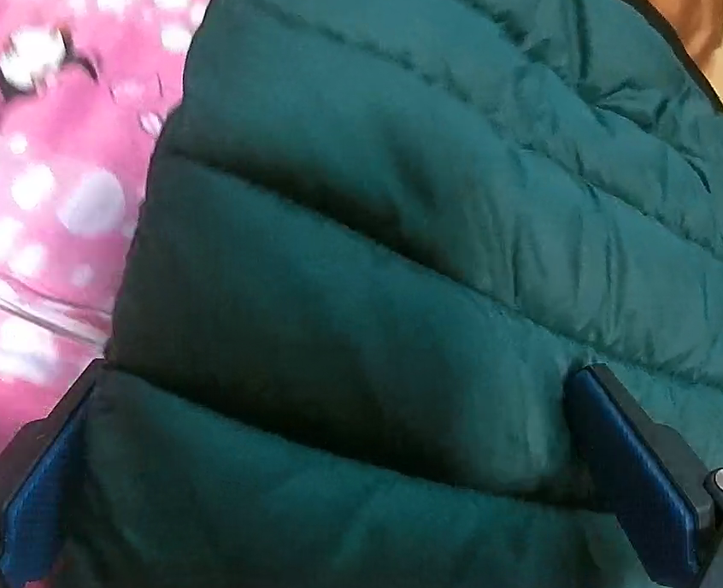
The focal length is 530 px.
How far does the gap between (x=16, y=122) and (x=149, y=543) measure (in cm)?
13.9

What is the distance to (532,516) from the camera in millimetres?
98

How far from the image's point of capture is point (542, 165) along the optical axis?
4.55 inches

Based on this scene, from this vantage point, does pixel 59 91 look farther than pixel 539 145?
Yes

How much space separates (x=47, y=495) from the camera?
0.245ft

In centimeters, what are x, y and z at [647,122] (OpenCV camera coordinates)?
(9.3, -5.3, 14.6)

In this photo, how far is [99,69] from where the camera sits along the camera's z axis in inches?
6.42

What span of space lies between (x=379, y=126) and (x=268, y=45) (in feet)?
0.102

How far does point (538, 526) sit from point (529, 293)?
0.050 m

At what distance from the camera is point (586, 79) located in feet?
0.455

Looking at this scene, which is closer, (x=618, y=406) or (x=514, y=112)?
(x=618, y=406)

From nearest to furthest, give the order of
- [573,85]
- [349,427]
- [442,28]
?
[349,427] → [442,28] → [573,85]

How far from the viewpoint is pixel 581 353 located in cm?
11.4

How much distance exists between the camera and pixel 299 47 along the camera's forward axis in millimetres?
104

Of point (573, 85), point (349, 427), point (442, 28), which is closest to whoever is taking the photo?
point (349, 427)

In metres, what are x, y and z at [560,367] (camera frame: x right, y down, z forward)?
(0.043, 0.017, 0.110)

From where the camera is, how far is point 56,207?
0.134 m

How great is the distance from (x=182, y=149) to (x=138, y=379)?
0.046 metres

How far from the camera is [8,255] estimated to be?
4.82 inches

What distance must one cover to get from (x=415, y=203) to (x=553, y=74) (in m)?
0.066

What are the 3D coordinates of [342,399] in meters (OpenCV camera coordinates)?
(-0.003, 0.019, 0.092)

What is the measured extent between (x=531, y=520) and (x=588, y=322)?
46mm

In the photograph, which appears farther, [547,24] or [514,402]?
[547,24]
